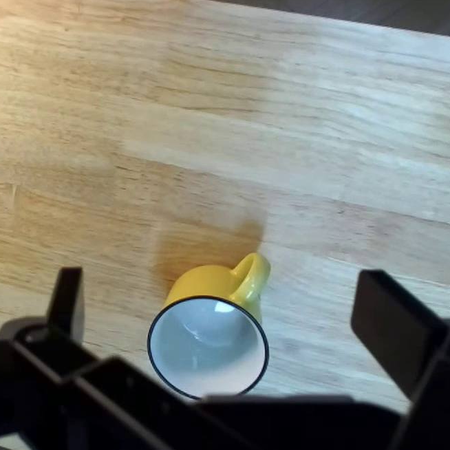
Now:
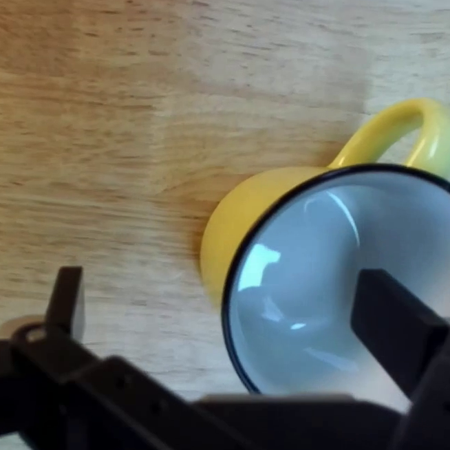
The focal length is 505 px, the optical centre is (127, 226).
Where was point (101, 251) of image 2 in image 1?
[122, 289]
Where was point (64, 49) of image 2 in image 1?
[109, 193]
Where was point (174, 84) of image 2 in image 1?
[162, 216]
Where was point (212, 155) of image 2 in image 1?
[179, 251]
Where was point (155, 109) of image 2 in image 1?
[152, 226]
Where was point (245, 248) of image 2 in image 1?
[156, 320]
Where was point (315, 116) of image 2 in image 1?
[235, 240]
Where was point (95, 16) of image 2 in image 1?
[125, 180]
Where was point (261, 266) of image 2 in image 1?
[198, 311]
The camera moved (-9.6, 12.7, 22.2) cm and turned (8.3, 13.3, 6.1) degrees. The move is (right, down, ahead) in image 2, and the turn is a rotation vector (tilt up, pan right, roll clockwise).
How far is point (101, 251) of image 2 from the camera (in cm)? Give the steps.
Same point in image 1: (122, 289)
Lens distortion: small
With the camera's turn undone = (122, 289) rotated by (-8.3, -13.3, -6.1) degrees = (12, 375)
Parallax in y = 375 − 251 = 124 px
Pixels from centre = 375 − 226 = 149 px
Depth = (focal length × move down − pixels from centre × move ahead) / parallax = (505 × 12.7 − 149 × 22.2) / 124 = (6413.5 − 3307.8) / 124 = 3105.7 / 124 = 25.0 cm
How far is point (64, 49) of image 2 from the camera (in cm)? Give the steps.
Same point in image 1: (109, 193)
Lens distortion: small
With the camera's turn undone = (109, 193) rotated by (-8.3, -13.3, -6.1) degrees = (-11, 275)
Parallax in y = 275 − 49 = 226 px
Pixels from centre = 275 − 226 = 49 px
Depth = (focal length × move down − pixels from centre × move ahead) / parallax = (505 × 12.7 − 49 × 22.2) / 226 = (6413.5 − 1087.8) / 226 = 5325.7 / 226 = 23.6 cm
